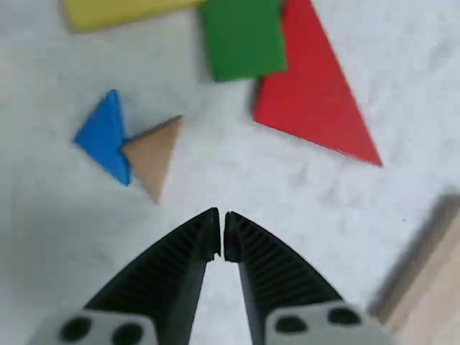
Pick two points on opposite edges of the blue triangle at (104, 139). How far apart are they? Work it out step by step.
Physical span ≈ 2.6 cm
Edge pixels: (77, 144), (125, 136)
Apparent span = √((125 - 77)² + (144 - 136)²) = 49 px
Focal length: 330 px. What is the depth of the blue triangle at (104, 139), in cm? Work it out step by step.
Distance = focal length × physical span / apparent span = 330 × 2.6 / 49 = 17.5 cm
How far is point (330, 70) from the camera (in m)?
0.171
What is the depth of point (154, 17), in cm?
17.1
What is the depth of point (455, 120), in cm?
18.1
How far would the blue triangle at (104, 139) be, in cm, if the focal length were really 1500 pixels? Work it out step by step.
Distance = focal length × physical span / apparent span = 1500 × 2.6 / 49 = 79.6 cm
